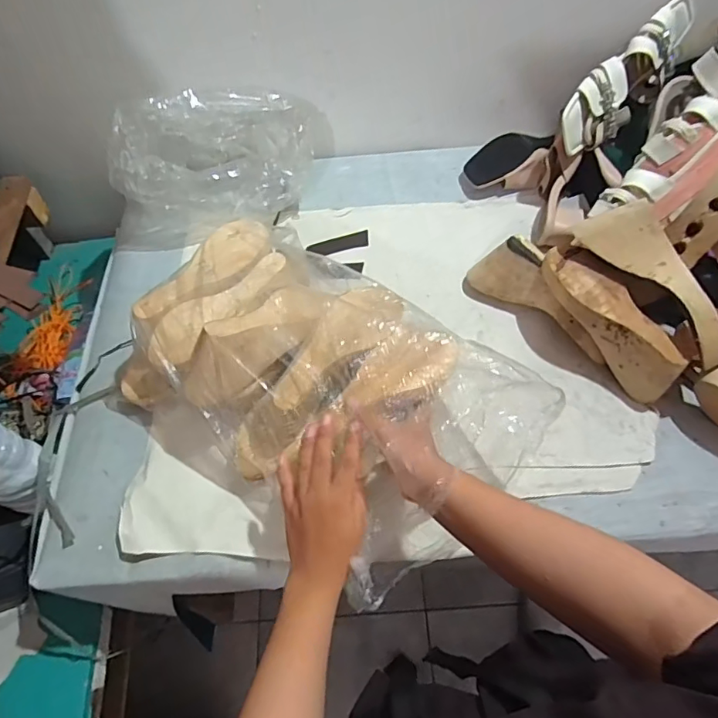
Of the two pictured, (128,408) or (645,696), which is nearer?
(645,696)

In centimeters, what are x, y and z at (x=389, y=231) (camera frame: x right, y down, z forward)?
(4.9, -20.4, 79.1)

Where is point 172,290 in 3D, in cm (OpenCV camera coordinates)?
(-22.4, -8.2, 59.9)

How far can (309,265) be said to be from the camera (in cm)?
67.4

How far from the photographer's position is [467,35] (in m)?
0.781

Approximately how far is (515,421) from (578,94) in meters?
0.484

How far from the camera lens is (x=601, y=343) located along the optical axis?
0.612 m

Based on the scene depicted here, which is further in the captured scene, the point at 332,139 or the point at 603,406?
the point at 332,139

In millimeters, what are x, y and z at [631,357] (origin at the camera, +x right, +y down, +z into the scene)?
(330, -1, 598)

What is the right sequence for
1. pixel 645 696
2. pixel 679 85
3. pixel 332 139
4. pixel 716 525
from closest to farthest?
pixel 645 696 < pixel 716 525 < pixel 679 85 < pixel 332 139

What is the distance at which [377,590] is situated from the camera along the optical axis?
1.753 ft

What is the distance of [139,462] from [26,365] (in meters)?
0.371

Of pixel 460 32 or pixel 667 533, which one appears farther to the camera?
pixel 460 32

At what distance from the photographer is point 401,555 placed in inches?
21.65

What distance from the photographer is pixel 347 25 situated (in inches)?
30.97

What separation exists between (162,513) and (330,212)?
51.6 centimetres

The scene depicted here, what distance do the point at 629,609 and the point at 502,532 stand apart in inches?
3.78

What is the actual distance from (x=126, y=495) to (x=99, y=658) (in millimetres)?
260

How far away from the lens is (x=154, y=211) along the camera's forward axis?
743 millimetres

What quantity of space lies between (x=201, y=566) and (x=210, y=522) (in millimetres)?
47

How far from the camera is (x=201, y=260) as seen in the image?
24.53 inches

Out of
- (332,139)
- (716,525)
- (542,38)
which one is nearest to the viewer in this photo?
(716,525)

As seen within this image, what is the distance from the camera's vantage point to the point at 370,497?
57.6 centimetres
